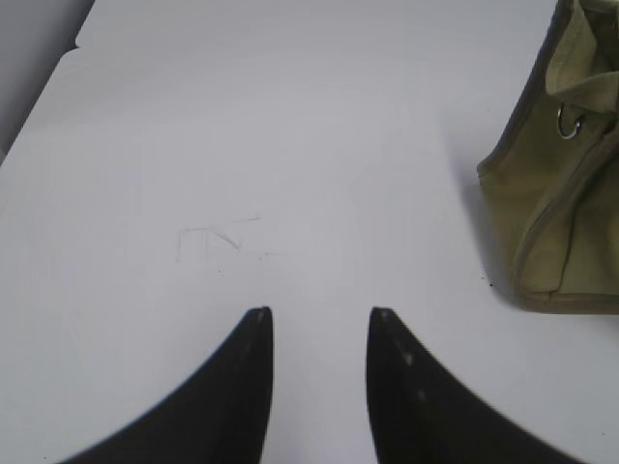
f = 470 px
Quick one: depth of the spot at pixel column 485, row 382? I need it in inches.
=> 7.7 inches.
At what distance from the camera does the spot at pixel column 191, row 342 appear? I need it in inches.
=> 8.2 inches.
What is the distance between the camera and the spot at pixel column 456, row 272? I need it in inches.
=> 9.0 inches.
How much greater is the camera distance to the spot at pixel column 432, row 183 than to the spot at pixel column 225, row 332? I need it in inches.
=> 2.3 inches.
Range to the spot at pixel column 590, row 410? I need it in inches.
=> 7.4 inches.
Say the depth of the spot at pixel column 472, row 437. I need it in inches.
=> 2.7 inches.
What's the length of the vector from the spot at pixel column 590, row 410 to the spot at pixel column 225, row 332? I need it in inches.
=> 5.9 inches.
